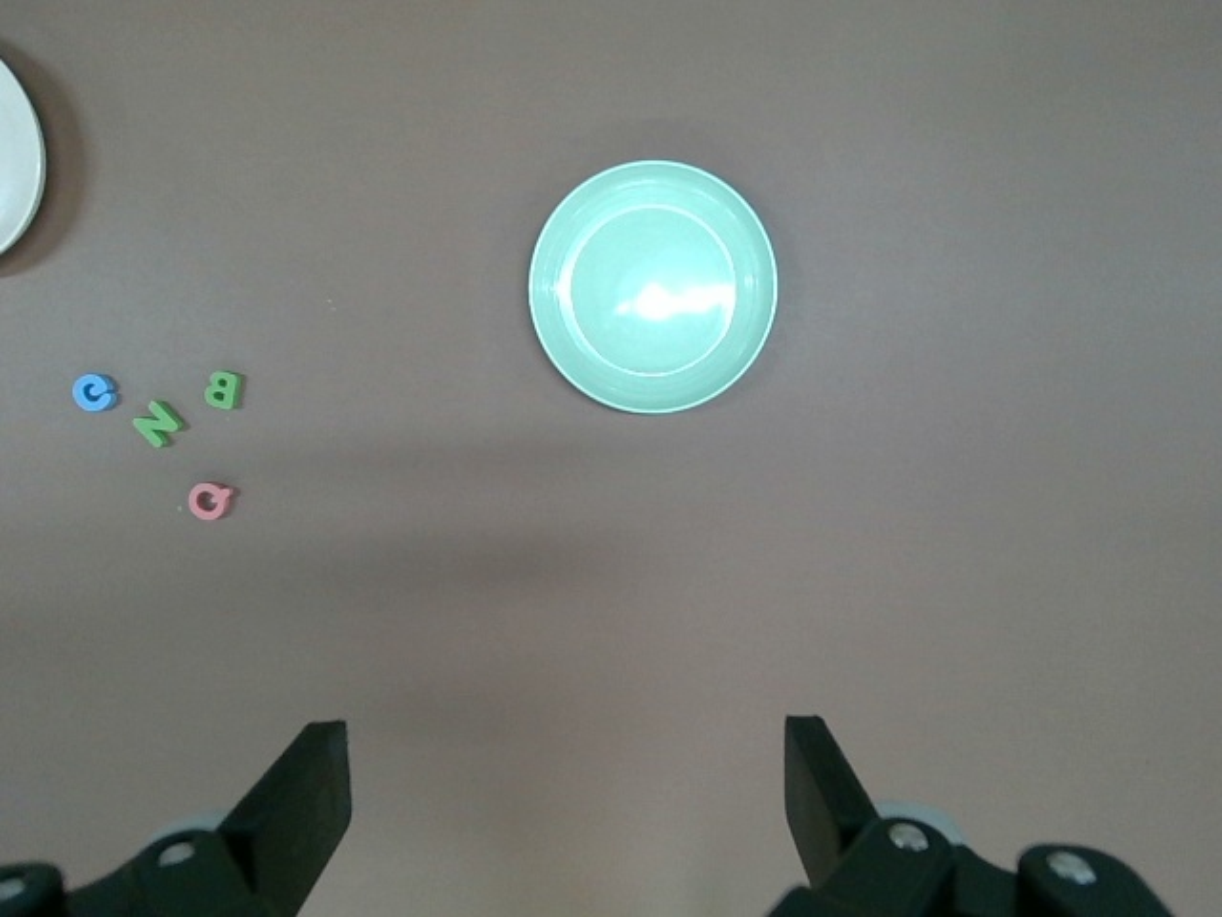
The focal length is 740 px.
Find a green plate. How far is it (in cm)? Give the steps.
Pixel: (652, 266)
Edge pixels: (653, 161), (653, 411)
Size in the image = 411 - 161 = 250 px
True size: about 19.8 cm
Distance from the camera = focal length * true size / size in the image = 740 * 19.8 / 250 = 58.6 cm
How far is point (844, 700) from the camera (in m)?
0.655
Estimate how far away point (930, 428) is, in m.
0.622
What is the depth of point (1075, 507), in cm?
62.8
